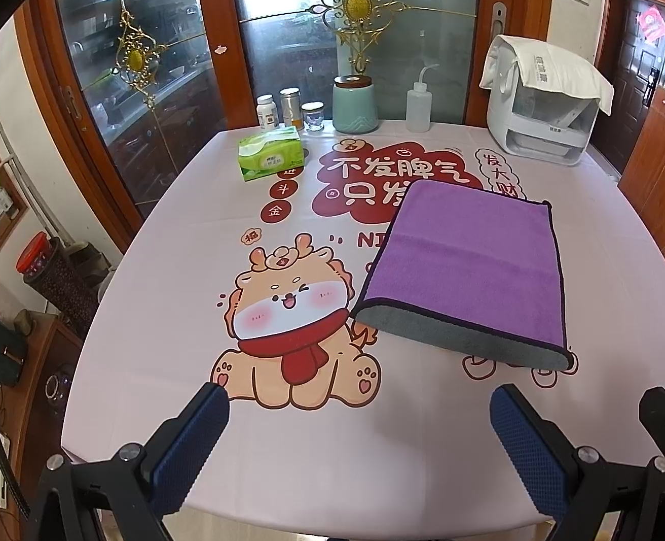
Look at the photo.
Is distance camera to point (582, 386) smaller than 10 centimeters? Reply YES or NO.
NO
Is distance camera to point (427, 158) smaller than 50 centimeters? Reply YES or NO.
NO
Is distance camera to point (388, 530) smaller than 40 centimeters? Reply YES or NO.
YES
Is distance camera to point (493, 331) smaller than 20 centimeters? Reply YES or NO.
NO
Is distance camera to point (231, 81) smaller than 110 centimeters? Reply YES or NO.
YES
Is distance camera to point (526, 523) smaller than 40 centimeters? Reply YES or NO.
YES
